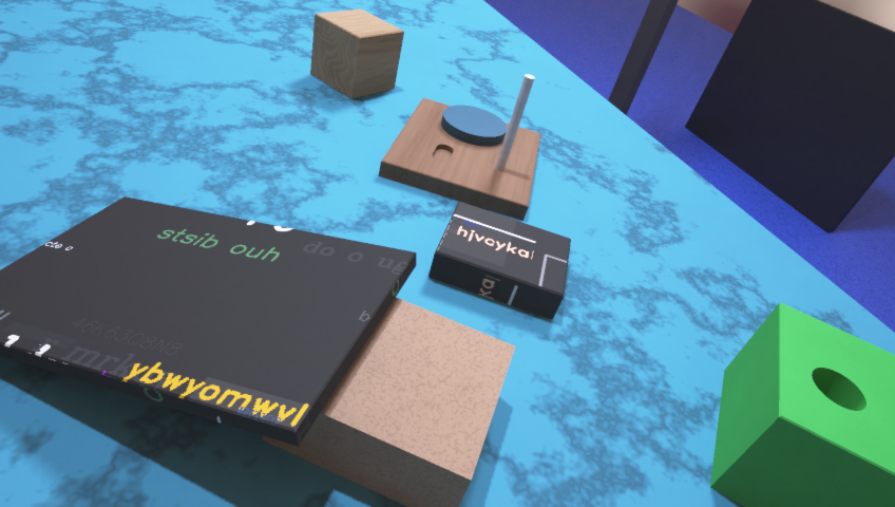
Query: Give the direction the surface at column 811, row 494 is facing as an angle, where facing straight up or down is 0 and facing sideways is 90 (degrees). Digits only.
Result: 90
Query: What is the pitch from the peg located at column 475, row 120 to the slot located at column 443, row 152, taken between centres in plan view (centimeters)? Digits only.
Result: 4.2
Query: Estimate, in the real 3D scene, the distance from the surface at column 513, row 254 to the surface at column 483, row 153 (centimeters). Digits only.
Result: 9.9
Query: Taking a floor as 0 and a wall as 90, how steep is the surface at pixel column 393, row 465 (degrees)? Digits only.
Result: 90
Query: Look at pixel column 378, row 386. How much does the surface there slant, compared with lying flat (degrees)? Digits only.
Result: 0
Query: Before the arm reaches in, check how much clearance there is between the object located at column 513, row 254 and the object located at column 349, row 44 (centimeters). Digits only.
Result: 13.6
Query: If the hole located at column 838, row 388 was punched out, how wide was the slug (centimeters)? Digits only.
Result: 1.7
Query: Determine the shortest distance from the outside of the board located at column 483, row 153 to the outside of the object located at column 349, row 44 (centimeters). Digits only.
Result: 3.1
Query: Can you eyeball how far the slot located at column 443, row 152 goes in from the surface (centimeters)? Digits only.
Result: 0.3
